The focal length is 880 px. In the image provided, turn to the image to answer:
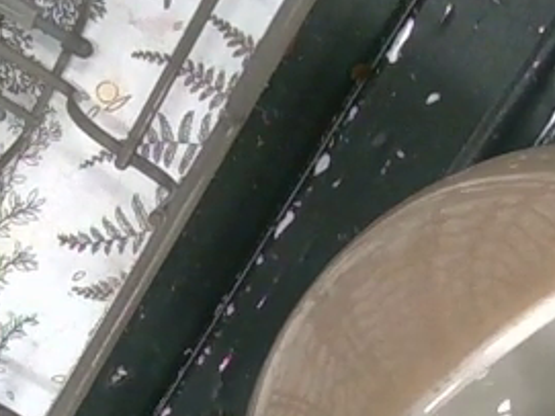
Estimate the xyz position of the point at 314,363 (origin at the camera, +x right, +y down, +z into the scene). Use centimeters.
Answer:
(0.4, 1.9, 10.5)

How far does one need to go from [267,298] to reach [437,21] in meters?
0.113

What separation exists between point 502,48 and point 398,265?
20.9 cm

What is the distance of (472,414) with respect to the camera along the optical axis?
0.162 meters

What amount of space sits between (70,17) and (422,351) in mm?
246

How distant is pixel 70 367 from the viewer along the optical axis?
33.5cm

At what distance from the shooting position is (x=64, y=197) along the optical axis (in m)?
0.320

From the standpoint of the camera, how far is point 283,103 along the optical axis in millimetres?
309

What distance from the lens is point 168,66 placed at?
30.7 centimetres

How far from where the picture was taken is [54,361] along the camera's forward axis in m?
0.335

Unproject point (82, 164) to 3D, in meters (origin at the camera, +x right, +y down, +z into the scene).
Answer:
(-0.069, -0.014, 0.317)

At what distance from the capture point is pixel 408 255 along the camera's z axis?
0.107 metres

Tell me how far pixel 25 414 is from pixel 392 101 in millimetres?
184

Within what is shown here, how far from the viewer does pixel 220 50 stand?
305 millimetres

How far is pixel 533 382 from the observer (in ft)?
0.537

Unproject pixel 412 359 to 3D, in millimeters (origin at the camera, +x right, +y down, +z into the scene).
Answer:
(14, 15, 88)
